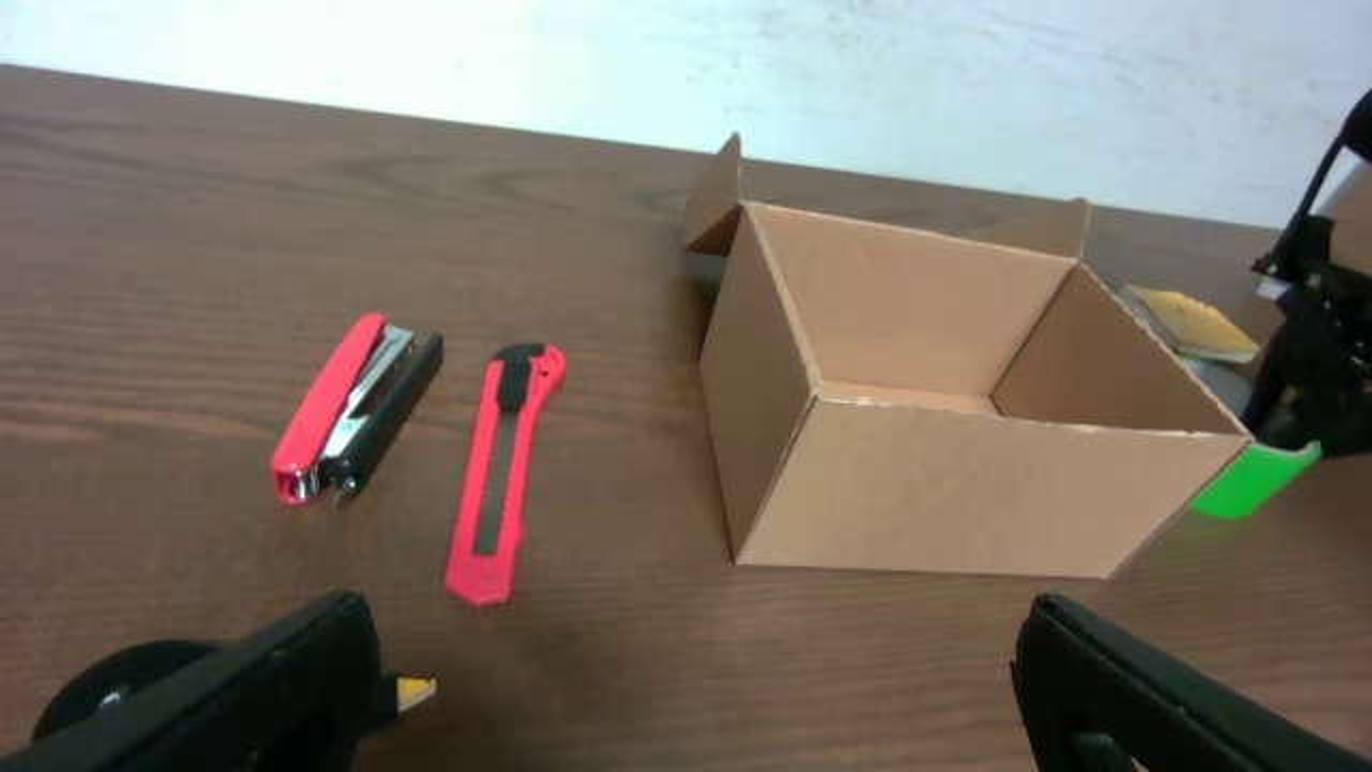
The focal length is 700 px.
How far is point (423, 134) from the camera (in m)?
0.52
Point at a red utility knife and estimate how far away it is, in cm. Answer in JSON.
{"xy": [526, 367], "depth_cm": 34.1}
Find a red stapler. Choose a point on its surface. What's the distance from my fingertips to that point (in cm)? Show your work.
Where the fingertips would meet: at (685, 634), depth: about 9.5 cm
Red stapler: at (374, 378), depth: about 29.8 cm
Forward = object depth - fingertip depth = 29.8 - 9.5 = 20.3 cm
Right of the fingertips: about -13.6 cm
Down from the fingertips: about -3.8 cm
Straight-line distance = sqrt(forward^2 + right^2 + down^2) = sqrt(20.3^2 + (-13.6)^2 + (-3.8)^2) = 24.7 cm
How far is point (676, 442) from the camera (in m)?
0.34
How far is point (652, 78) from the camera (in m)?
0.57
